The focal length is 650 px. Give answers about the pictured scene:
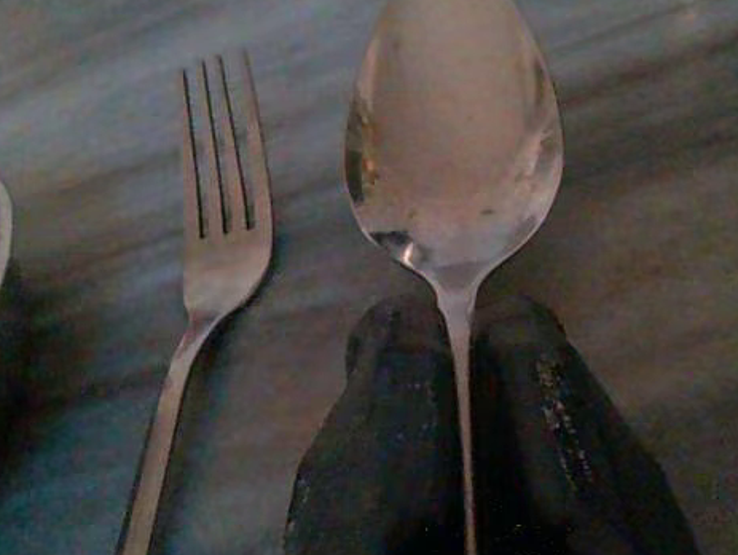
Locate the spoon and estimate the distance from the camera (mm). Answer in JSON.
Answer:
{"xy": [453, 134], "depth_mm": 115}

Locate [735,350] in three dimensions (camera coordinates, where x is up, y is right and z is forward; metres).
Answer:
(-0.011, 0.055, 0.095)

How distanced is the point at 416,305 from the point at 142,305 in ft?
0.234

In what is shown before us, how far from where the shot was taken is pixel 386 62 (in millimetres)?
118

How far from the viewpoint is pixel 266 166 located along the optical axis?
16.6cm

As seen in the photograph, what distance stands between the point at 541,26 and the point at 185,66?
122 mm

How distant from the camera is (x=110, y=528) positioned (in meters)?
0.108

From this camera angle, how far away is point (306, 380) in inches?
4.56

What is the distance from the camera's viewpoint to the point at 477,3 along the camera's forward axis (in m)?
0.116

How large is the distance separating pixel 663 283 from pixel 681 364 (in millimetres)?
16

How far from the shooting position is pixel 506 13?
117mm

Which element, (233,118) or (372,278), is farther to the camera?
(233,118)

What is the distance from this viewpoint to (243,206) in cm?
15.6

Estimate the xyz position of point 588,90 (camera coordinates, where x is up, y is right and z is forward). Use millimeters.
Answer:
(43, 50, 147)

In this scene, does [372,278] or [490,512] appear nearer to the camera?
[490,512]

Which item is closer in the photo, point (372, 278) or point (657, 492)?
point (657, 492)

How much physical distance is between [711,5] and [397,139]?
95mm

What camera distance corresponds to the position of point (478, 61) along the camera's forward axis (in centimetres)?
11.5
